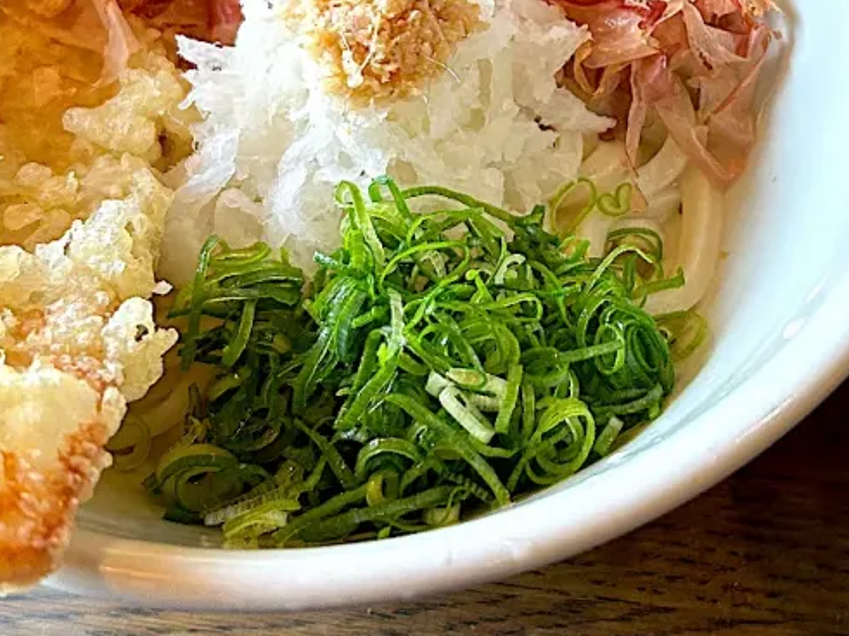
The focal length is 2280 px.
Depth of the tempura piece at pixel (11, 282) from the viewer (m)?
0.360 metres
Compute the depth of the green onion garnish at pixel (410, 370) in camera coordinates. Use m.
0.364 metres
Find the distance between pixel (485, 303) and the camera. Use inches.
14.6 inches
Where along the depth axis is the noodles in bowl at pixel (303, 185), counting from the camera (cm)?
39.3 centimetres
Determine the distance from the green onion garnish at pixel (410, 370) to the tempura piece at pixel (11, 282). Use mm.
65 millimetres
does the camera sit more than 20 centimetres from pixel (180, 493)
yes
